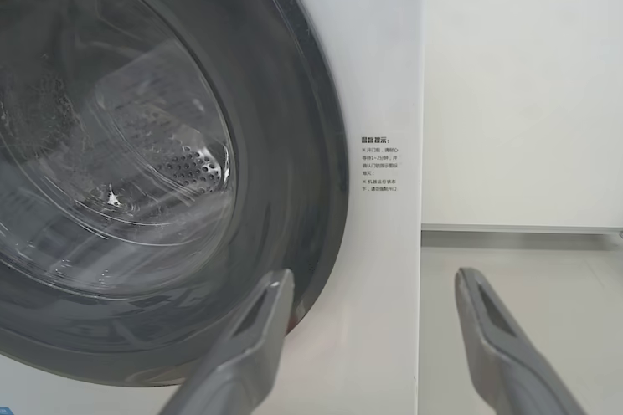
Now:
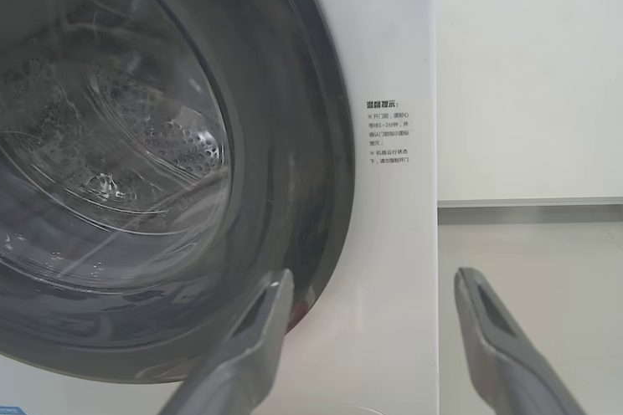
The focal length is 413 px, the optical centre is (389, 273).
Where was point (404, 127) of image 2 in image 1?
[393, 160]
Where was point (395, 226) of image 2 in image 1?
[382, 247]
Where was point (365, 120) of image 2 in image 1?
[359, 152]
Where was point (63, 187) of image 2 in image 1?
[69, 196]
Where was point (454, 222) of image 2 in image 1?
[439, 245]
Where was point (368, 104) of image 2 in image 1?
[363, 139]
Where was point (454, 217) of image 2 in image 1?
[439, 241]
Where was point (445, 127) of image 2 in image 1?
[434, 154]
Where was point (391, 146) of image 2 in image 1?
[381, 176]
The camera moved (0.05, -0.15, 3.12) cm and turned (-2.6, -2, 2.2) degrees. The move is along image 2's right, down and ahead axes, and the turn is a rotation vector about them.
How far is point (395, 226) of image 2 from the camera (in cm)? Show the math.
Same point in image 1: (382, 247)
Lens distortion: small
Without the rotation = (382, 247) rotated by (2.6, 2, -2.2) degrees = (395, 228)
Disparity in y = 228 - 226 = 2 px, too small to triangulate
Depth ≈ 35.6 cm
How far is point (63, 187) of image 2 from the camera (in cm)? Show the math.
Same point in image 1: (69, 196)
Lens distortion: too large to triangulate
Depth ≈ 38.7 cm
